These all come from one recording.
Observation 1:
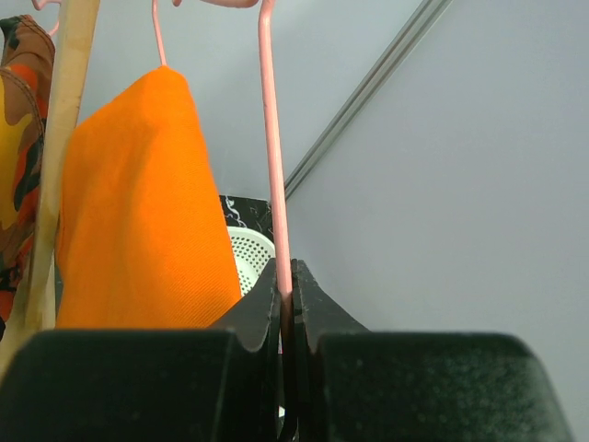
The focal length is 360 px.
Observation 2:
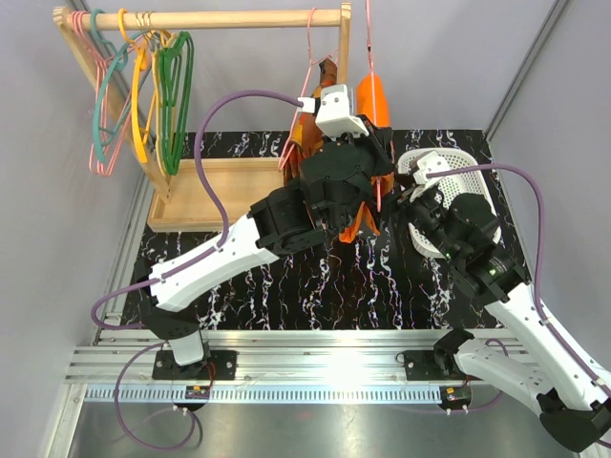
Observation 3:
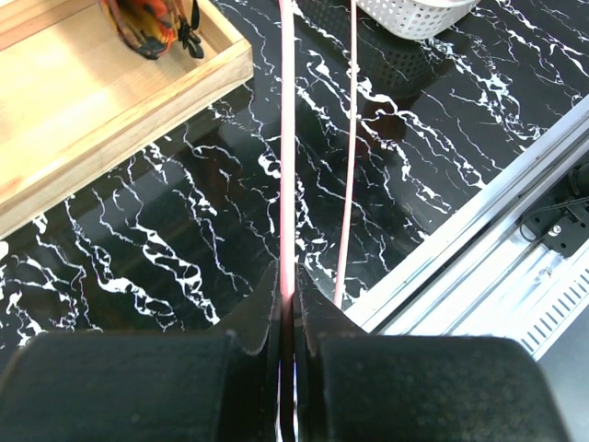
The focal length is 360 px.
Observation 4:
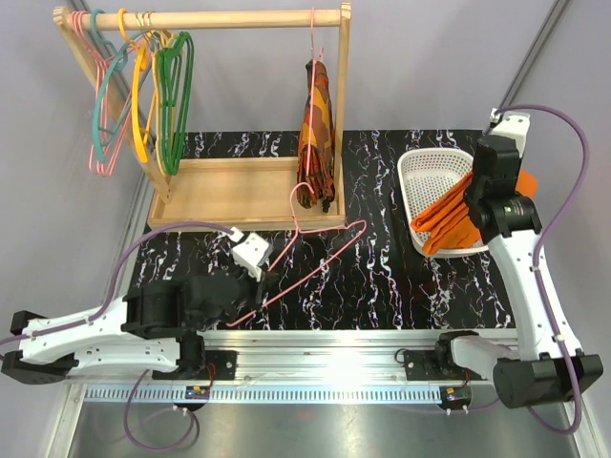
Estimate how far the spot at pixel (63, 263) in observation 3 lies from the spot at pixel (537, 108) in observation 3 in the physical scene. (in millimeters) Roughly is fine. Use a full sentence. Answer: Taking depth into account, the spot at pixel (537, 108) in observation 3 and the spot at pixel (63, 263) in observation 3 are 620 millimeters apart.
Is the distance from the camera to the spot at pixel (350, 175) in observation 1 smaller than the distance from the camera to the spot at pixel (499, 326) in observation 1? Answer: No.
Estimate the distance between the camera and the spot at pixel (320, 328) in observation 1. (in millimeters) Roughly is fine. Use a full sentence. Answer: The estimated depth of the spot at pixel (320, 328) in observation 1 from the camera is 80 millimeters.
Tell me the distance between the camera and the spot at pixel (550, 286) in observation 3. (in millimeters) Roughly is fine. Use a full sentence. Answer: The spot at pixel (550, 286) in observation 3 is at a depth of 407 millimeters.
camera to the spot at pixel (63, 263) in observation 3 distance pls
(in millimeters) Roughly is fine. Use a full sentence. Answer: The z-distance from the camera to the spot at pixel (63, 263) in observation 3 is 380 millimeters.
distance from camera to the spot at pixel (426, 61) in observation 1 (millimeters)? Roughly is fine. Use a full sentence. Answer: From the lens, the spot at pixel (426, 61) in observation 1 is about 669 millimeters away.
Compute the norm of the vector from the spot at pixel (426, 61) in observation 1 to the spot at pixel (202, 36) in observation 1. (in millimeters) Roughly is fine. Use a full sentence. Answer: The spot at pixel (426, 61) in observation 1 and the spot at pixel (202, 36) in observation 1 are 408 millimeters apart.
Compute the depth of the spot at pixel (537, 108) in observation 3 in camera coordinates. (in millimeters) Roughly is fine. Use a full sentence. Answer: The distance between the lens and the spot at pixel (537, 108) in observation 3 is 483 millimeters.
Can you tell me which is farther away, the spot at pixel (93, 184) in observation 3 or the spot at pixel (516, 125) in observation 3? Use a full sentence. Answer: Of the spot at pixel (93, 184) in observation 3 and the spot at pixel (516, 125) in observation 3, the more remote from the camera is the spot at pixel (516, 125) in observation 3.
